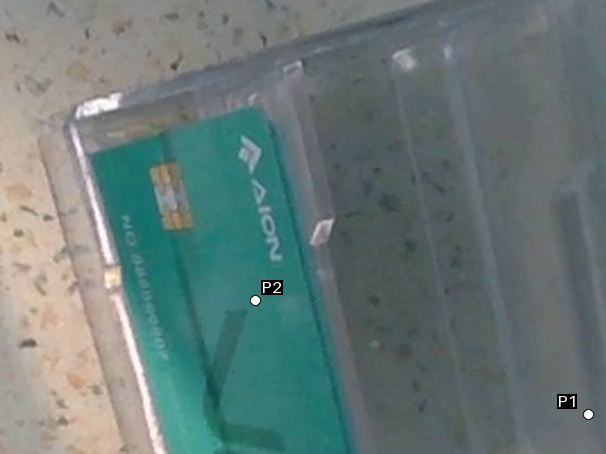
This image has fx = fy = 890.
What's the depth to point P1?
17.7 centimeters
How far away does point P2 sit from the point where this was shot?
13.5 centimeters
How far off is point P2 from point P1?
8.0 centimeters
